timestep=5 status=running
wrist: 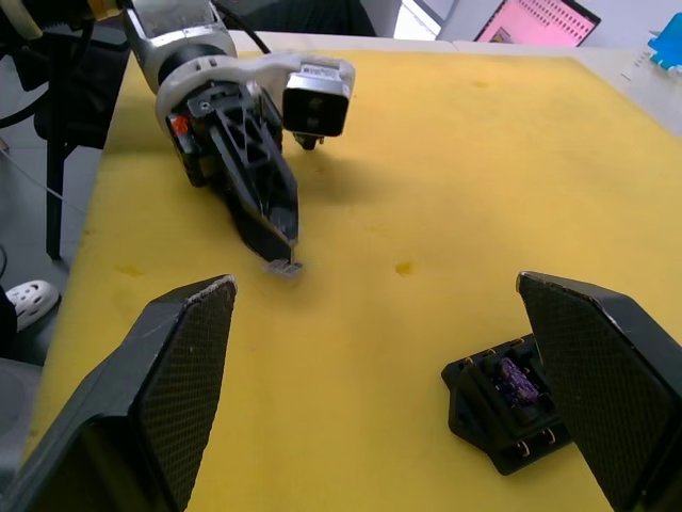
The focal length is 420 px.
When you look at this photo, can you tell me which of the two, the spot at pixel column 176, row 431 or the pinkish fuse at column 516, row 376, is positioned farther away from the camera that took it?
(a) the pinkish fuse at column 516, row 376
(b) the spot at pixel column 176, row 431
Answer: (a)
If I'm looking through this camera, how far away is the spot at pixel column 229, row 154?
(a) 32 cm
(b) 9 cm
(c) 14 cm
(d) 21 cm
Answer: (d)
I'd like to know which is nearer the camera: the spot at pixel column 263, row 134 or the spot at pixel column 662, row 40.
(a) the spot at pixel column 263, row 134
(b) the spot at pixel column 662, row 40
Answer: (a)
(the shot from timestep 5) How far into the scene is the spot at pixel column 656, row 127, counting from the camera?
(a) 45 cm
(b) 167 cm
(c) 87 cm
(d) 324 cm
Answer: (a)
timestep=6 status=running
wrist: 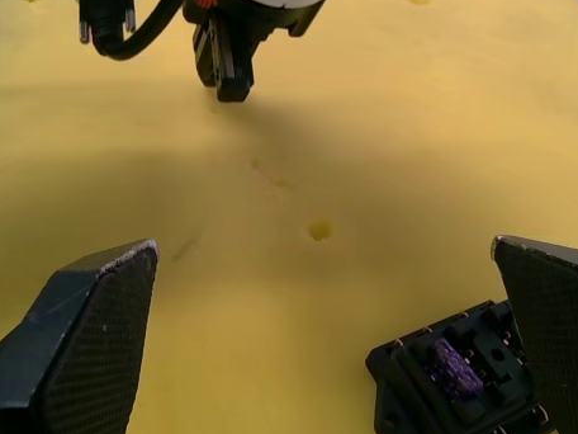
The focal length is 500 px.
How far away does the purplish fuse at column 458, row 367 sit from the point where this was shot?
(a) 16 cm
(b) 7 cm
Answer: (a)
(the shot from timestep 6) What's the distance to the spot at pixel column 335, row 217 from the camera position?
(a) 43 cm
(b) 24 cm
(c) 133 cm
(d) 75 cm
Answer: (b)
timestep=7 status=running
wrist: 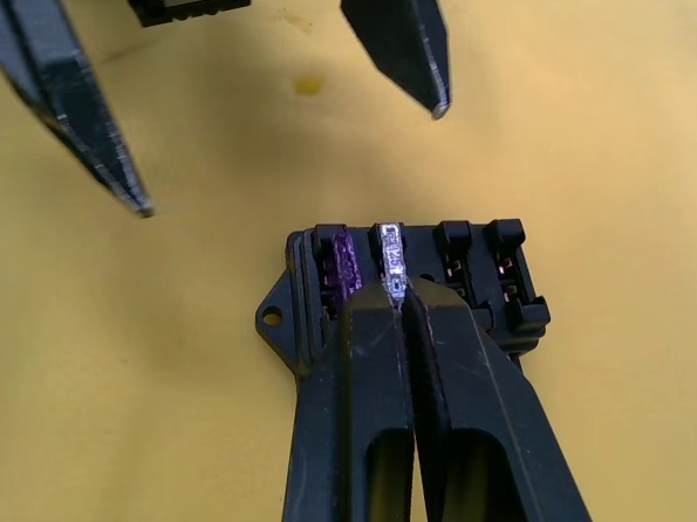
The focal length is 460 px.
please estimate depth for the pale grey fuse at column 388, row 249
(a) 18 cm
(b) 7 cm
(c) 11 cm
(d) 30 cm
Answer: (c)
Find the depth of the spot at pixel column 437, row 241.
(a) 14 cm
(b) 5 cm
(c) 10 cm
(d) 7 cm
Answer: (a)
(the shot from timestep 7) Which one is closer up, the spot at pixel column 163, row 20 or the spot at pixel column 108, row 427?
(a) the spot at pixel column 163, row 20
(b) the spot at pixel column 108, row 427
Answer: (b)
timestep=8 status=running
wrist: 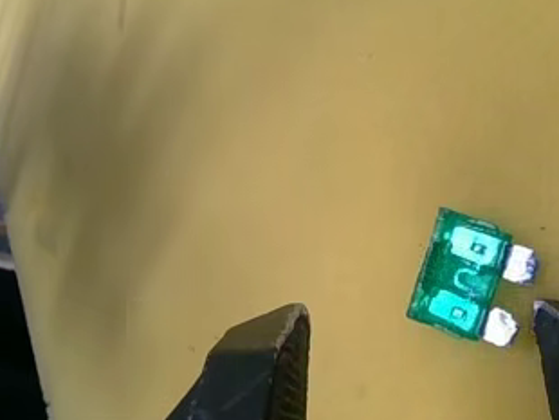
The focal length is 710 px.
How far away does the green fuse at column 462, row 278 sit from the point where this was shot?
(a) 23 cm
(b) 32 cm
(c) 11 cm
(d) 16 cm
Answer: (c)
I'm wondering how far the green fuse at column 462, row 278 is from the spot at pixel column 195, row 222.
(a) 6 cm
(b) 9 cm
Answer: (b)
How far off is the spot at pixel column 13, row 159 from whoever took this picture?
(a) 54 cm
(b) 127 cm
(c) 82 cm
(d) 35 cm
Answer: (d)
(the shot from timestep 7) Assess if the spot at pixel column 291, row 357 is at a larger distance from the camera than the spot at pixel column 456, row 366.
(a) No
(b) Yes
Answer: (b)
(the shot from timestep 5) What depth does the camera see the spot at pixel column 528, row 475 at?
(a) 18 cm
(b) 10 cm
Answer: (a)
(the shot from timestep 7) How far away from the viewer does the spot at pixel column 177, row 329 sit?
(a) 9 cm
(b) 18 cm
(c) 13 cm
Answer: (c)
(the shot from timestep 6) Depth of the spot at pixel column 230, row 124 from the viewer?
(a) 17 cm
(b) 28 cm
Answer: (b)
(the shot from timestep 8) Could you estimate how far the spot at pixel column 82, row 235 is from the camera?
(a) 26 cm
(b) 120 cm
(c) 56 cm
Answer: (a)
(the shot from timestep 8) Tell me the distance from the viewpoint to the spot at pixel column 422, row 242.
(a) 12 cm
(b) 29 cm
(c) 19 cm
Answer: (a)
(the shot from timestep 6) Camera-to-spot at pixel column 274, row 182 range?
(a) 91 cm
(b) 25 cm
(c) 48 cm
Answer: (b)
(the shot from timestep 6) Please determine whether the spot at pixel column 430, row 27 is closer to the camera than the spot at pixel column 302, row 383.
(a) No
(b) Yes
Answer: (a)
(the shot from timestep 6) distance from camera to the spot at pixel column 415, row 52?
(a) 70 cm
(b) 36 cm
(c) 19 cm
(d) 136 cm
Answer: (b)
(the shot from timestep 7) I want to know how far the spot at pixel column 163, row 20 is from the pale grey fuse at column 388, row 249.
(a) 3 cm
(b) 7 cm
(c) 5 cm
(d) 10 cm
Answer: (d)
